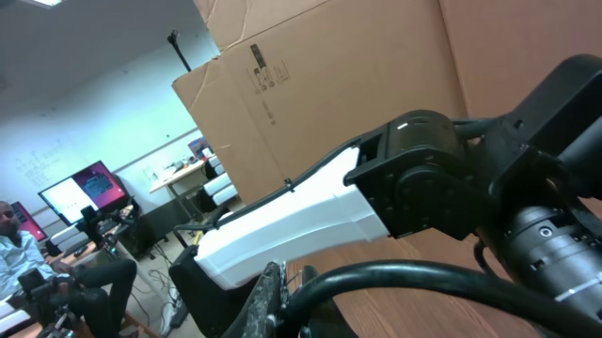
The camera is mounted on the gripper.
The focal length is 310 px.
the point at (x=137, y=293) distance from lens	2901 millimeters
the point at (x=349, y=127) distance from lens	980 millimeters
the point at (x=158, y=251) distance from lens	3663 millimeters
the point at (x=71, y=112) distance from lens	3496 millimeters
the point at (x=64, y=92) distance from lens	3432 millimeters
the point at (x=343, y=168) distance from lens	229 millimeters
